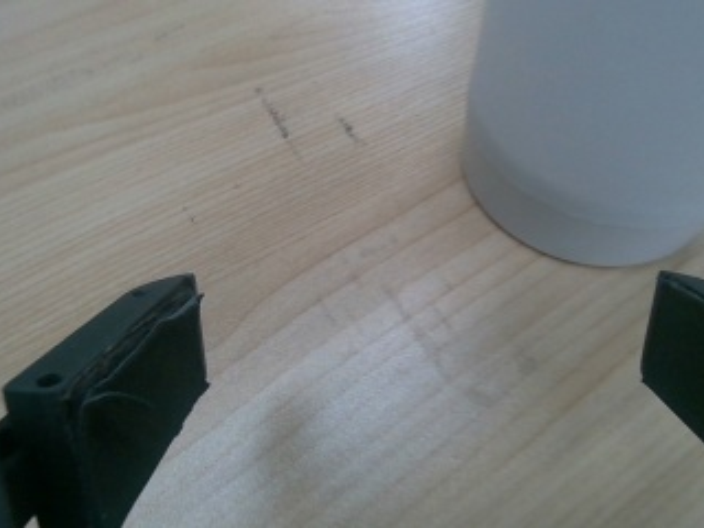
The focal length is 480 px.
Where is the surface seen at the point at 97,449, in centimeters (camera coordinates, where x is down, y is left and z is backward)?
(2.4, 3.3, -6.3)

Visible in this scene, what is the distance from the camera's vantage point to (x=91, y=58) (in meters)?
0.200

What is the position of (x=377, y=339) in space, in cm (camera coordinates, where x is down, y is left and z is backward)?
(2.2, -0.7, -13.5)

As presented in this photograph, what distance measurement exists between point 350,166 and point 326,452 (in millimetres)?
93

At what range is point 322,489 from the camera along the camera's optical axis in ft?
0.388

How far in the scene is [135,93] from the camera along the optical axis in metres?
0.189

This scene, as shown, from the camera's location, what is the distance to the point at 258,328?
5.49 inches

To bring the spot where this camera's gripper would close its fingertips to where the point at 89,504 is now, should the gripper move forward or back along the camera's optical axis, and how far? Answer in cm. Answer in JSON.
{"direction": "back", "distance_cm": 5.0}

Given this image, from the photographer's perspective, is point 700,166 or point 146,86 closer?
point 700,166

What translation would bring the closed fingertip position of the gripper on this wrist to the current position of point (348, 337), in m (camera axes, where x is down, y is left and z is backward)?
(0.015, 0.016, -0.024)

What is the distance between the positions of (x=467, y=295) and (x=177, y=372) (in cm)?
8.7

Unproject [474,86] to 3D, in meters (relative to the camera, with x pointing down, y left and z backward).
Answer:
(-0.050, -0.035, -0.134)

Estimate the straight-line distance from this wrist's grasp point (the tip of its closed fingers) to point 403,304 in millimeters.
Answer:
28

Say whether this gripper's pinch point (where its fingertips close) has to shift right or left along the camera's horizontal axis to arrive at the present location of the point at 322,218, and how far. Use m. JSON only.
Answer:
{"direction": "left", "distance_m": 0.024}

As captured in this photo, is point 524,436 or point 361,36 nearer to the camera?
point 524,436

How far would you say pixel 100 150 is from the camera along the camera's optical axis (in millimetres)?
176

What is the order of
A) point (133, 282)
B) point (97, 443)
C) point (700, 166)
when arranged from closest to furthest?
point (97, 443)
point (700, 166)
point (133, 282)

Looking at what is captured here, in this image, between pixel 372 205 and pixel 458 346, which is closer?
pixel 458 346

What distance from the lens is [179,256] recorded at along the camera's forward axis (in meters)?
0.153

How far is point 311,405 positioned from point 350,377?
13mm

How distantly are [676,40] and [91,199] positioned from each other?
0.170 metres

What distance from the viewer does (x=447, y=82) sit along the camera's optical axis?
7.09 inches

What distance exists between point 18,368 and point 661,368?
16.0cm

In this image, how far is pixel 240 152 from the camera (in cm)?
17.1

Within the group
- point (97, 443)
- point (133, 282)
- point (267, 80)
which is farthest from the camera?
point (267, 80)

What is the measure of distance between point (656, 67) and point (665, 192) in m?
0.036

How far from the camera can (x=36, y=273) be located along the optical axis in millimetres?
154
